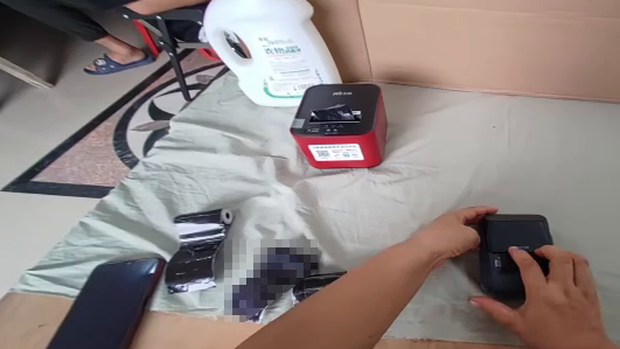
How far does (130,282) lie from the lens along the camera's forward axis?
0.547 m

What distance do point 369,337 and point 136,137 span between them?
1551 mm

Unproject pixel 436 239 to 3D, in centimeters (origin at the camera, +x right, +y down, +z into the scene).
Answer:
(13.0, 9.0, 36.3)

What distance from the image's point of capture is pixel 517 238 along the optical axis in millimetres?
371

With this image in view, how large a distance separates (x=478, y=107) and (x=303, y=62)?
32.1 cm

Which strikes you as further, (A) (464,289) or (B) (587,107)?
(B) (587,107)

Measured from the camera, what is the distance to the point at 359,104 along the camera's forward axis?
0.559 meters

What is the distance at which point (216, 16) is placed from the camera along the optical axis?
24.25 inches

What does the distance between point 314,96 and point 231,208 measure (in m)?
0.248

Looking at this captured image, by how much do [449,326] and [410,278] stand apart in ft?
0.385

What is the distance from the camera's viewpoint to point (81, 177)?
5.380 ft

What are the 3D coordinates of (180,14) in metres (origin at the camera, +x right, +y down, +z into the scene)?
(-0.344, -0.622, 1.276)

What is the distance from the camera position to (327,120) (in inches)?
21.73

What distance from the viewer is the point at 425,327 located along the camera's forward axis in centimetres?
39.1

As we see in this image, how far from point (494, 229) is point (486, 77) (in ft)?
1.440

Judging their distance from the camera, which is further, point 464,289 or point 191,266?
point 191,266

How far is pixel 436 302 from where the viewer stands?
40.2 cm

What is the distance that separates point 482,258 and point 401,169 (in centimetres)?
22.7

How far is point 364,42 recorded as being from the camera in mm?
679

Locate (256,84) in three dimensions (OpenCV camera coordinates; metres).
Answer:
(-0.079, -0.209, 0.713)
